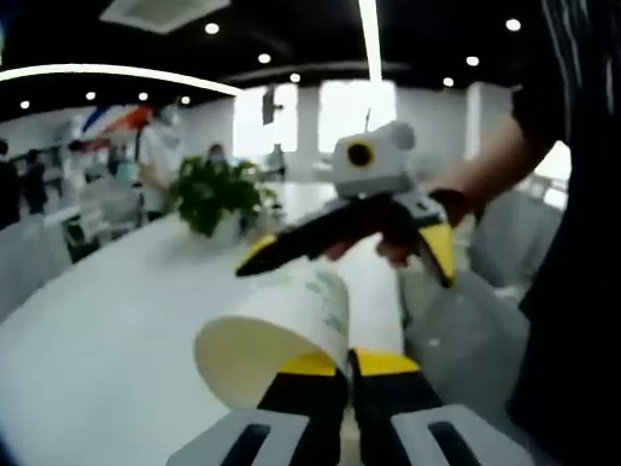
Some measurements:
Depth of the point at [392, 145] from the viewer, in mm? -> 217
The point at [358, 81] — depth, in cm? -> 448.1
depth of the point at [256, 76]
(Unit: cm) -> 446.3
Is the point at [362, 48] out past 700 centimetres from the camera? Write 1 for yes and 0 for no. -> 0
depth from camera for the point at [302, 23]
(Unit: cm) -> 271.1
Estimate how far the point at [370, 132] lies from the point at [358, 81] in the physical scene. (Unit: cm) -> 525.9
